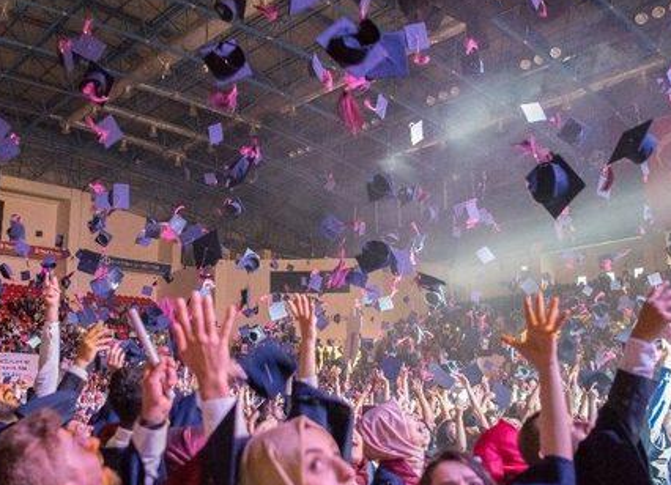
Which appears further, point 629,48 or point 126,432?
point 629,48

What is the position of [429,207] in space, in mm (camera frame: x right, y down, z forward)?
(2726, -1032, 20650)

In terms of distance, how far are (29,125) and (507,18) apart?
40.3ft

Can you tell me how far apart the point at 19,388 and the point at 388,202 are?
1517 centimetres

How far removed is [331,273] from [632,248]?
8914 millimetres

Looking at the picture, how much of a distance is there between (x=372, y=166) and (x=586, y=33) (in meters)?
8.07

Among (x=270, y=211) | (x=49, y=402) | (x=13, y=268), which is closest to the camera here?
(x=49, y=402)

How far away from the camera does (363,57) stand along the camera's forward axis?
4997 millimetres

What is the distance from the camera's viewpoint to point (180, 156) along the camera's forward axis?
1901cm

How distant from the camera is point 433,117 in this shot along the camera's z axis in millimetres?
16812

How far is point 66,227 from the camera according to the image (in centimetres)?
2084

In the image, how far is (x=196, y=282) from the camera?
23173 millimetres

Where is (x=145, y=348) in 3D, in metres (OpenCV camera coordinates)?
(-0.56, 0.32, 2.10)

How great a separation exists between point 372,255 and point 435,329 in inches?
478

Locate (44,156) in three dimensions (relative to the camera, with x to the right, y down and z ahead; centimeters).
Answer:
(-837, -247, 2043)

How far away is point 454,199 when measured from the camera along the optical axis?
2095 centimetres

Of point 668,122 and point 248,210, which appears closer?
point 668,122

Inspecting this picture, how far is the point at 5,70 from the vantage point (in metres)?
16.2

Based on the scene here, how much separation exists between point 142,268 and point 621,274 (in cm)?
1433

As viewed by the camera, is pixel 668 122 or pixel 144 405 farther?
pixel 668 122

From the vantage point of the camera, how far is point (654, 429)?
2.81 meters

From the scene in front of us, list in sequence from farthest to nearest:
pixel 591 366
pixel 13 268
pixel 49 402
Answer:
pixel 13 268
pixel 591 366
pixel 49 402

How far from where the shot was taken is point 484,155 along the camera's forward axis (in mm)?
19252
